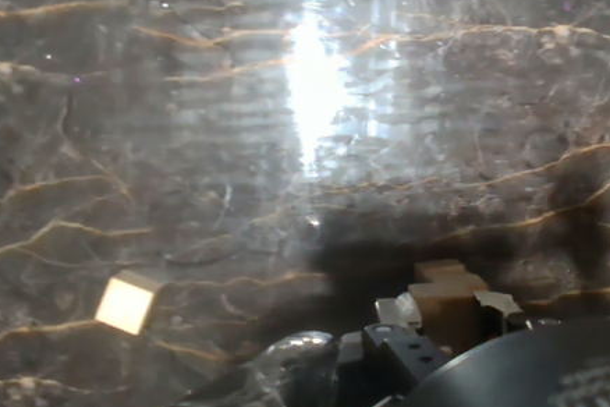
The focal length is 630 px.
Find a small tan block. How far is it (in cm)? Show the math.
Pixel: (131, 290)
Edges: (118, 327), (140, 274)
Size in the image = sqrt((140 - 118)^2 + (327 - 274)^2) = 57 px
Real size ≈ 2.4 cm
Distance = focal length * real size / size in the image = 630 * 2.4 / 57 = 26.5 cm
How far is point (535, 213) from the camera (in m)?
0.295
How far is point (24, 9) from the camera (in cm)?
29.1
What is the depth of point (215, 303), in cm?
29.5
